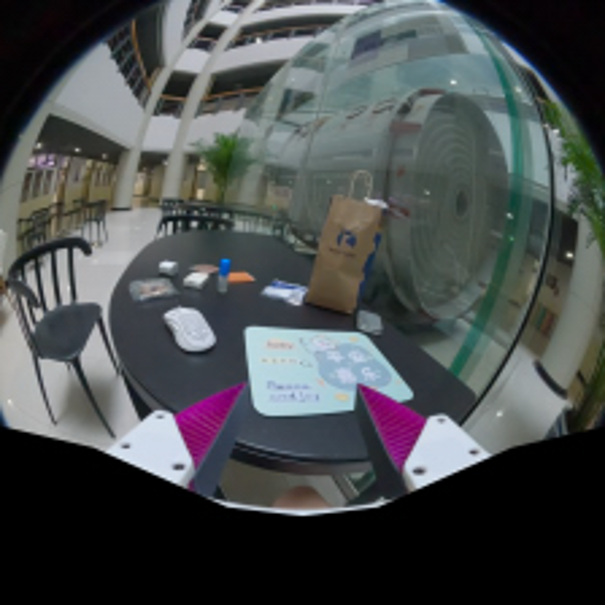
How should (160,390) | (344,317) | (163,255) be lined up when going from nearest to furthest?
(160,390) < (344,317) < (163,255)

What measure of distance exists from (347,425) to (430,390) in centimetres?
20.4

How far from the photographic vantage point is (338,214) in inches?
21.09

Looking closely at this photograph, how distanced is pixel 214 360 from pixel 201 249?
688 millimetres

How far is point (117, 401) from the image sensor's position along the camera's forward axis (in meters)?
0.892

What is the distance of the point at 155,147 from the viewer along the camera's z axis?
489.0cm

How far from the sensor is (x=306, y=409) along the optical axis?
0.951 ft

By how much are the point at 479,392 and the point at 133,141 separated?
8503 mm

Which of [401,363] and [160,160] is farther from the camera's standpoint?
[160,160]

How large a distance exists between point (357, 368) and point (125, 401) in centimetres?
126.4

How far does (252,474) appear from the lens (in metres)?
0.876

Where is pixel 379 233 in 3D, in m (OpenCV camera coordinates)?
(0.187, -0.166, 0.543)

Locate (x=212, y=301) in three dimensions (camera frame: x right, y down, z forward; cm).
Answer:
(-20.7, -0.1, 51.3)

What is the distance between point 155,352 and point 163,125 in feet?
26.514

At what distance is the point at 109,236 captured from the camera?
3224 mm

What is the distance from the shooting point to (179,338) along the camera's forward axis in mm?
340

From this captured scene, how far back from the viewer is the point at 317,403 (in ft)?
0.992

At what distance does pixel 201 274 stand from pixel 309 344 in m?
0.369

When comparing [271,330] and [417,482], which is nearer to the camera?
[417,482]

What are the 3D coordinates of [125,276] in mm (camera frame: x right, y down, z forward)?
(-484, -67, 507)

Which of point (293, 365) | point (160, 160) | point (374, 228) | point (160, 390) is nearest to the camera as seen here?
point (160, 390)

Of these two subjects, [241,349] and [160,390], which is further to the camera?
[241,349]

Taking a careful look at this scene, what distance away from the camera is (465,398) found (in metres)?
0.355
